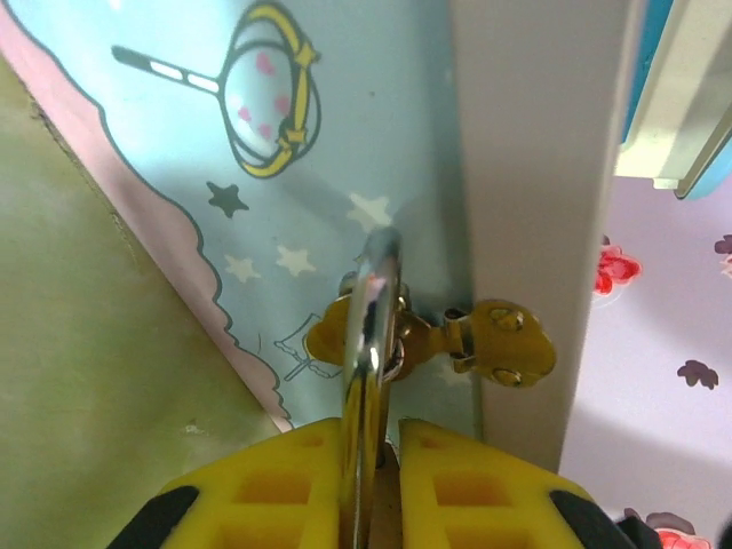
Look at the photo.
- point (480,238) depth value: 6 centimeters
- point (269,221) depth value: 7 centimeters
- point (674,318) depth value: 57 centimeters
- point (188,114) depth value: 6 centimeters
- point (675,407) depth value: 55 centimeters
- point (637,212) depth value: 61 centimeters
